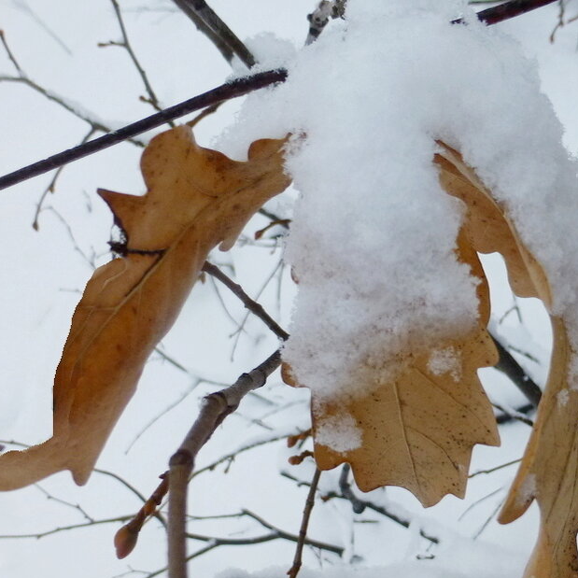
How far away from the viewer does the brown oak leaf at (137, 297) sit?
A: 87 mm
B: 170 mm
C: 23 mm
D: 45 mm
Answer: B
